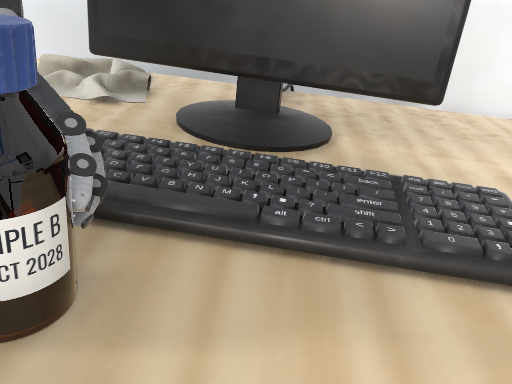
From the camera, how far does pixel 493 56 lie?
2.647 ft

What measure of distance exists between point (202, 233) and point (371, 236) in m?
0.12

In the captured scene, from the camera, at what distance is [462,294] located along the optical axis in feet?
0.98

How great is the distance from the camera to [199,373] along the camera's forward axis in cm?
21.8

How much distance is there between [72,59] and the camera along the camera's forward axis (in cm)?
70.9

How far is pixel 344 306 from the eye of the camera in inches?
10.85

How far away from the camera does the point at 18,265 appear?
20.5cm

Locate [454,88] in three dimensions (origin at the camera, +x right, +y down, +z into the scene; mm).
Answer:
(357, -186, 835)

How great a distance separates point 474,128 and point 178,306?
60.8 cm

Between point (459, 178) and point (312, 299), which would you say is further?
point (459, 178)

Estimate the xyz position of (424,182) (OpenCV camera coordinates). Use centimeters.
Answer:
(14.8, -0.8, 40.7)

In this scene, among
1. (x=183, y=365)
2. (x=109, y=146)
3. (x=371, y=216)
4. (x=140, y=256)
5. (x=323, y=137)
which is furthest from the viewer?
(x=323, y=137)

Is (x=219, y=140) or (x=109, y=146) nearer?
(x=109, y=146)

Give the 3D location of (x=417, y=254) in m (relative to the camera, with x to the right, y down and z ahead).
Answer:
(0.110, 0.042, 0.315)

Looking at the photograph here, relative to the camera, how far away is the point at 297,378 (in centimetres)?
22.1

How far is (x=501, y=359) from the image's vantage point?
0.816 ft

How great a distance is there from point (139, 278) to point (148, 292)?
15 millimetres

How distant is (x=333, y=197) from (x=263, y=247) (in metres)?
0.07

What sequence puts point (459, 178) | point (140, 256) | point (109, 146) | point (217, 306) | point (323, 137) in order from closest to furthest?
point (217, 306) < point (140, 256) < point (109, 146) < point (459, 178) < point (323, 137)

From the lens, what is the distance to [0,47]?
0.18 meters

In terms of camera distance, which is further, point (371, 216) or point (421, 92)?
point (421, 92)

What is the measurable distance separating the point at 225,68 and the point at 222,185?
9.10 inches

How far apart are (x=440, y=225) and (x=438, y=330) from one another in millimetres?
99
